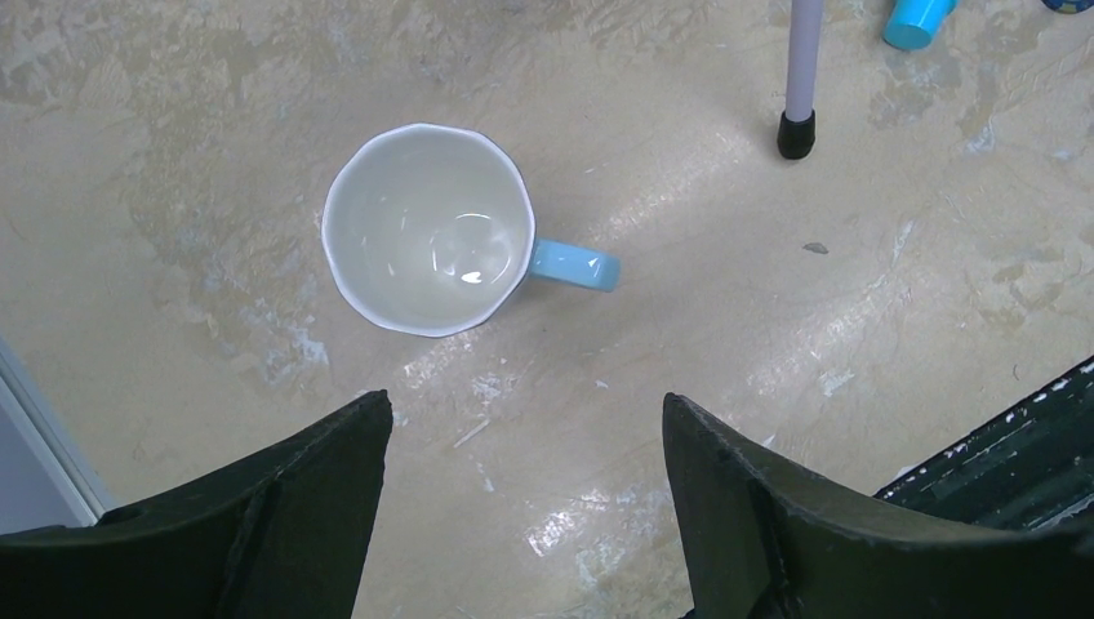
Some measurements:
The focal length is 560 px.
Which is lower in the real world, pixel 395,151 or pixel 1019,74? Pixel 1019,74.
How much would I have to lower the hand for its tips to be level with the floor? 17.5 cm.
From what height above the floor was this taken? 32.3 cm.
